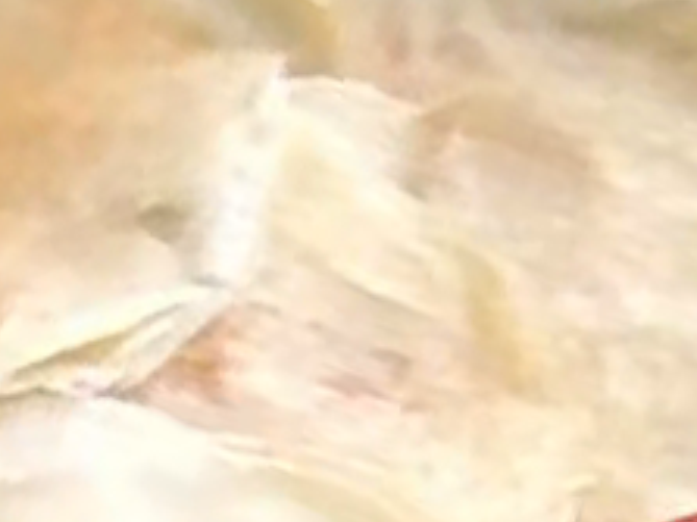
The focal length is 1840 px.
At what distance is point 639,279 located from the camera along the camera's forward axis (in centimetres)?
71.2

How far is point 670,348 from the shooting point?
67.5 centimetres

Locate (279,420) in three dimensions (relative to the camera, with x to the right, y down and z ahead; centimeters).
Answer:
(-2.5, 5.7, 66.1)

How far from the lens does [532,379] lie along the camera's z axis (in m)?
0.675

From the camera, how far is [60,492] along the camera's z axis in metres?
0.622

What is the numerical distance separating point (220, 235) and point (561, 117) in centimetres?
16.5

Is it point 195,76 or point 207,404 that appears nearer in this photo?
point 207,404

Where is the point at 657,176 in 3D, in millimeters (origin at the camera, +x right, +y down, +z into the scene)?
(127, -35, 753)

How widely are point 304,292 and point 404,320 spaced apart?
40 mm

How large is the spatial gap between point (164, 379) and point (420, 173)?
0.153m

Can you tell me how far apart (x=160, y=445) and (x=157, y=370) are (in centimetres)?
3.6

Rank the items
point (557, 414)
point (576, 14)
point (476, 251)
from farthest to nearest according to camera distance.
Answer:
1. point (576, 14)
2. point (476, 251)
3. point (557, 414)

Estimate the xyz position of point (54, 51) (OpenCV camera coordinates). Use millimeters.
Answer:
(-133, -95, 833)

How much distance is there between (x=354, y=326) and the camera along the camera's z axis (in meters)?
0.699

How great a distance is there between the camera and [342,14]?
0.853 m

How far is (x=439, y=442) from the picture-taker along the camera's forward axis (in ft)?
2.151

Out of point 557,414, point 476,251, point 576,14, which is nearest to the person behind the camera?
point 557,414

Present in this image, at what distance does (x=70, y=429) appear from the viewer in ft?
2.088

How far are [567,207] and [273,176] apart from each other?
0.119m

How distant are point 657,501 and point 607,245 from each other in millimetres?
145

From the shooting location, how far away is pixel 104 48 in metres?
0.836

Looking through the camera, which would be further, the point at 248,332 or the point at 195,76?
the point at 195,76
